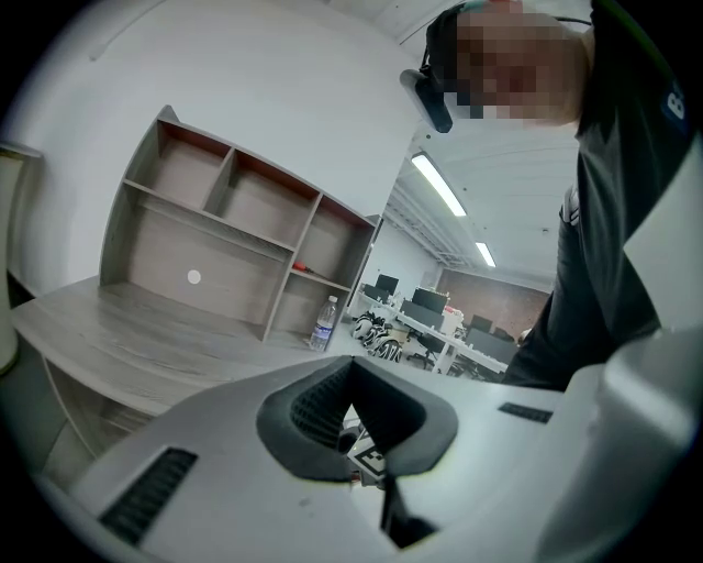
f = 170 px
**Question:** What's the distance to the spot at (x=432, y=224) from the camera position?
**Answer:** Approximately 3518 mm

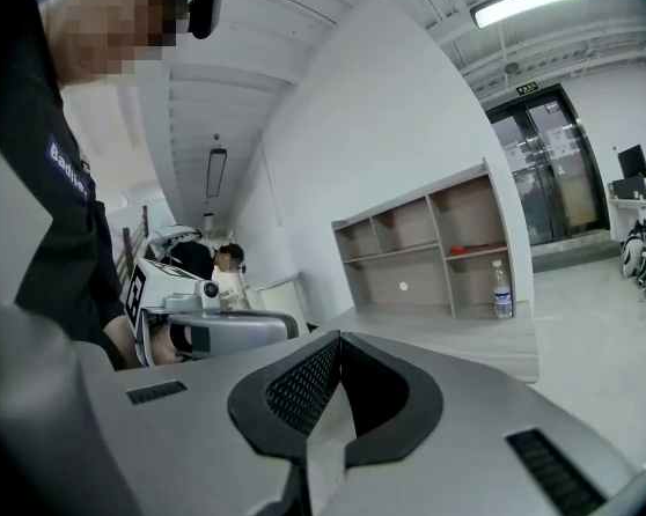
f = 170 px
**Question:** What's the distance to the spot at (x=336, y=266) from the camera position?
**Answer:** Approximately 1432 mm

